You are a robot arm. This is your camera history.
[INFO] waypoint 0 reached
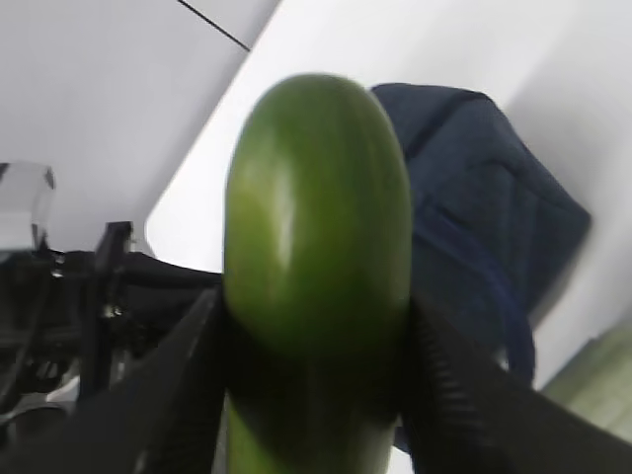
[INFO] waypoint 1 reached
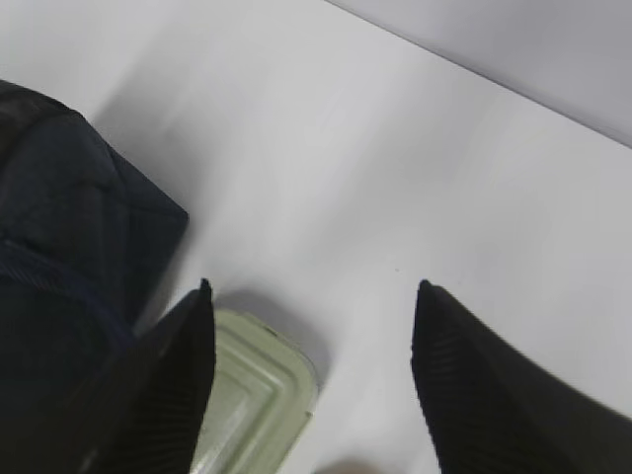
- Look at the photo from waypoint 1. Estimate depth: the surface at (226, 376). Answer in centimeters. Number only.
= 31.8
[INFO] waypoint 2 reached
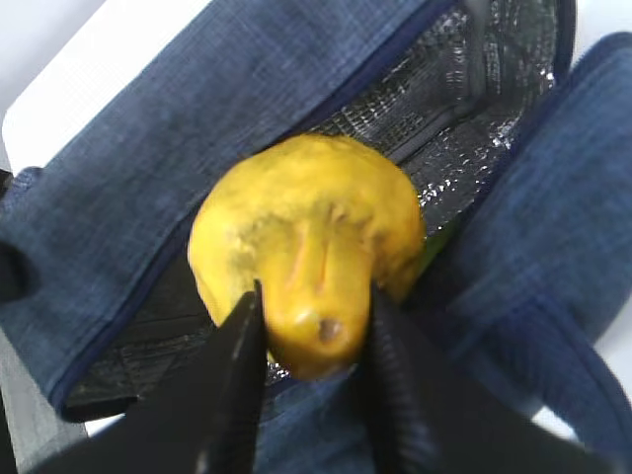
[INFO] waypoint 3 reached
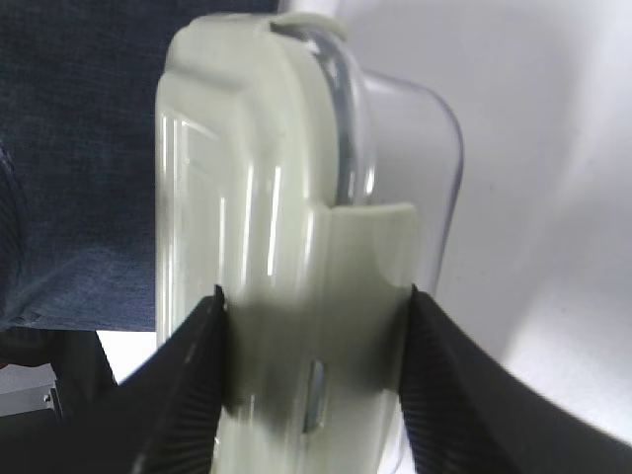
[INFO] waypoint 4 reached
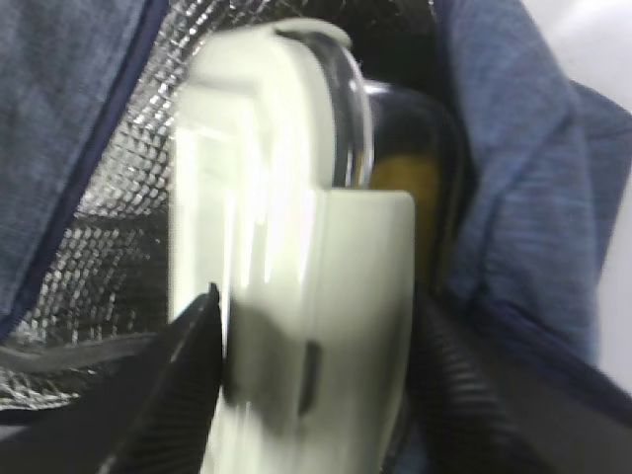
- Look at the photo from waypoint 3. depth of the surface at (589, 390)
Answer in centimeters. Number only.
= 11.9
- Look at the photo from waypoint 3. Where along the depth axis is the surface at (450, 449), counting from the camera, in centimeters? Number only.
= 7.6
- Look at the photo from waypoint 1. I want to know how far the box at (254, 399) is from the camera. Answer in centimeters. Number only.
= 31.4
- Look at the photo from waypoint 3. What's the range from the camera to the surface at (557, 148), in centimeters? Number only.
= 12.4
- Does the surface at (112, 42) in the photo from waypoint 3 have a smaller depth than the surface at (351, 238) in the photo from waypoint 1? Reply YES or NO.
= YES
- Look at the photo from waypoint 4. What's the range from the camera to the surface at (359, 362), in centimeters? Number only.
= 10.1
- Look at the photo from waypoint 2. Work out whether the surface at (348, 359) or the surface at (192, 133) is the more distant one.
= surface at (192, 133)
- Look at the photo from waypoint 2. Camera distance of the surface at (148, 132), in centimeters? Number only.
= 16.2
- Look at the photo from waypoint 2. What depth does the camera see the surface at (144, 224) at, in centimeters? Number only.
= 17.4
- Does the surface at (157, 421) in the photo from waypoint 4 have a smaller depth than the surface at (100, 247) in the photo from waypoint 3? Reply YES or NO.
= YES
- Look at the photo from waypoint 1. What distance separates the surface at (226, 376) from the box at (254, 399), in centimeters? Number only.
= 2.4
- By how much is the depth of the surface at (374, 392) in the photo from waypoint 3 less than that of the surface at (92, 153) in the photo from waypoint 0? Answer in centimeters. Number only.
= 55.4
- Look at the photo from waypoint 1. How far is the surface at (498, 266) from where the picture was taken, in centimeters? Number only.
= 38.2
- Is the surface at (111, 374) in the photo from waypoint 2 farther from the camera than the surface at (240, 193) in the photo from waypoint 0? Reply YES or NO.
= YES
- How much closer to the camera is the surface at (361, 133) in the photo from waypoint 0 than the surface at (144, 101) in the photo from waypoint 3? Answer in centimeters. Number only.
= 9.7
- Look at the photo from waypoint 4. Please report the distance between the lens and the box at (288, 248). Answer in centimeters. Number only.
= 10.1
